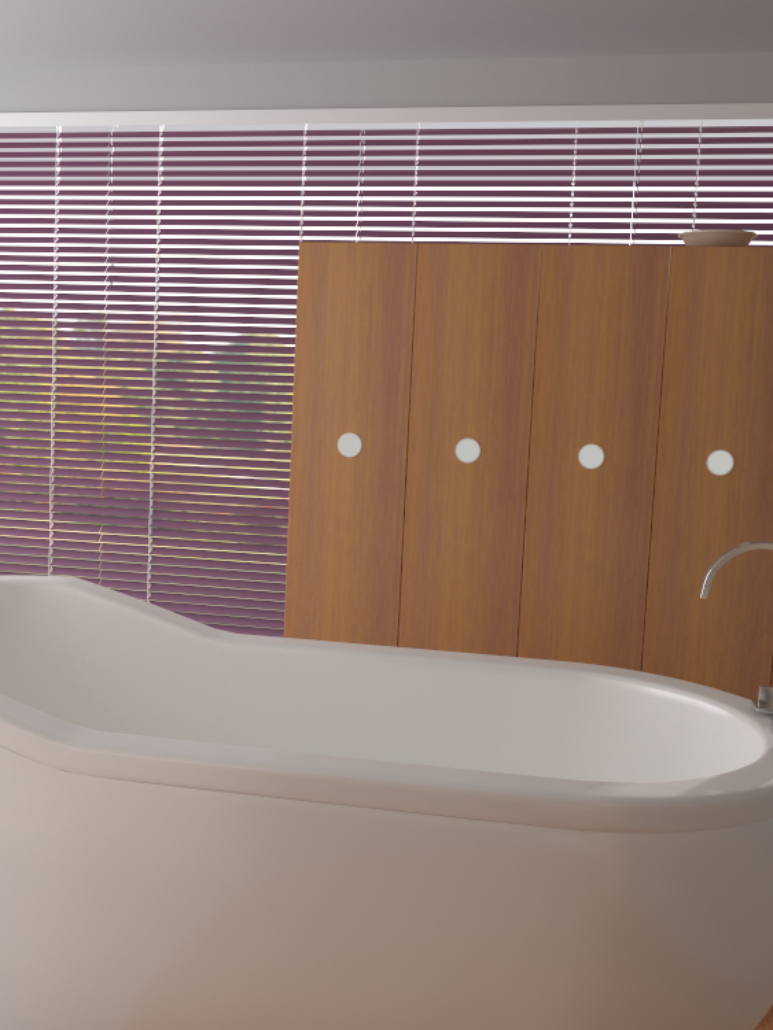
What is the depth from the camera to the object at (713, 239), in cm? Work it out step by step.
Opposite edges: (679, 238), (755, 238)
Actual size parallel to the image plane ≈ 17.4 cm
Size in the image = 755 - 679 = 76 px
Focal length ≈ 1220 px
Distance = focal length × actual size / size in the image = 1220 × 17.4 / 76 = 279.3 cm
